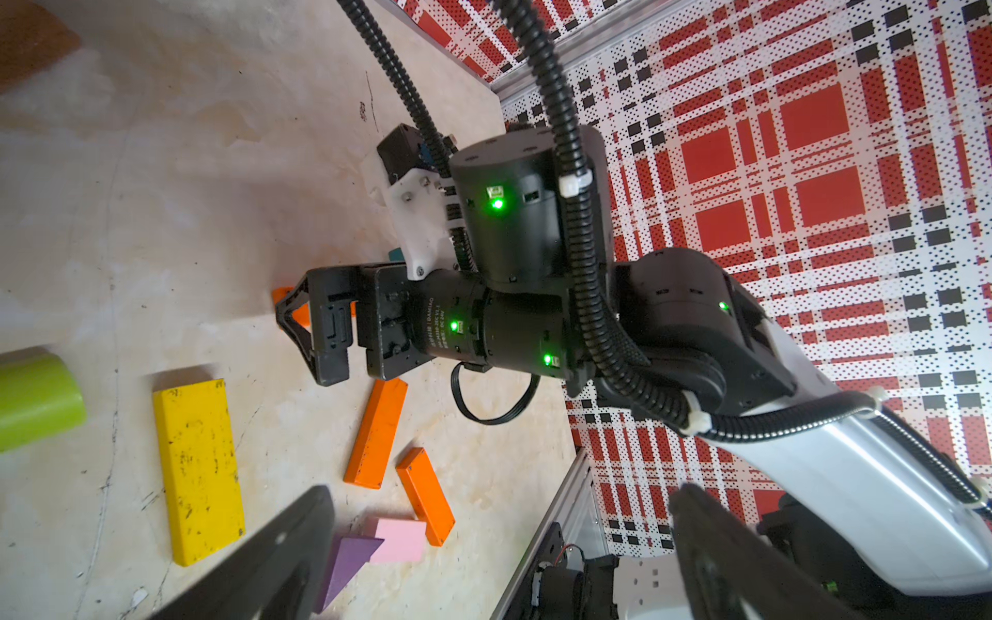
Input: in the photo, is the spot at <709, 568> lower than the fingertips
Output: Yes.
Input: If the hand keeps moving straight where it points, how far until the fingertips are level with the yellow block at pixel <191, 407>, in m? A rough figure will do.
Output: 0.09 meters in the pointing direction.
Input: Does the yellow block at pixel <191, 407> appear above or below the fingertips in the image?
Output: The yellow block at pixel <191, 407> appears above the fingertips in the image.
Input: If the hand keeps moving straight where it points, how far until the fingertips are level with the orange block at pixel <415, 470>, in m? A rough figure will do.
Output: 0.17 meters in the pointing direction.
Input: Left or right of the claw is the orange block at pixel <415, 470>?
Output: Going by the photo, left.
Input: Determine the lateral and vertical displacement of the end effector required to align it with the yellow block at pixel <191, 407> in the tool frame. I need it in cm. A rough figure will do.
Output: To center the yellow block at pixel <191, 407> on the tool axis, the gripper moves 17 centimeters left and 5 centimeters down.
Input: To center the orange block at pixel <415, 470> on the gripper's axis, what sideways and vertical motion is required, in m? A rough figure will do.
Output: The in-plane displacement from the gripper axis to the orange block at pixel <415, 470> amounts to 0.08 meters left and 0.19 meters down.
